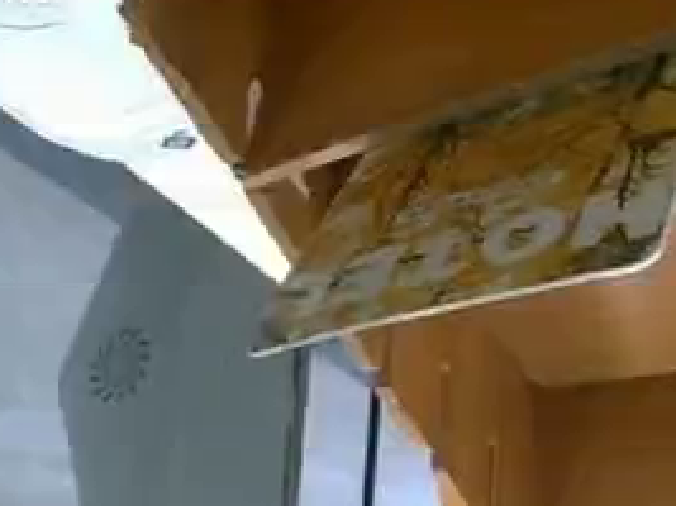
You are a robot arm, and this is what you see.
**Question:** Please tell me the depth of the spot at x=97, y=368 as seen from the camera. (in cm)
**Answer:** 127.1 cm or so.

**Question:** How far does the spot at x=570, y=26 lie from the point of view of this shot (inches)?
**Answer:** Its depth is about 6.2 in.

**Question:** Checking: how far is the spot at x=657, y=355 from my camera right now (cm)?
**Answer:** The depth is 25.6 cm.

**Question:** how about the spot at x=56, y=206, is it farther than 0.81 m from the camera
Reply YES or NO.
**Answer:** YES

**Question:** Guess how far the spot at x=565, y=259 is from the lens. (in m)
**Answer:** Looks like 0.117 m.

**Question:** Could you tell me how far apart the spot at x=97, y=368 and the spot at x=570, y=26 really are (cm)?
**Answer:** 116.9 cm

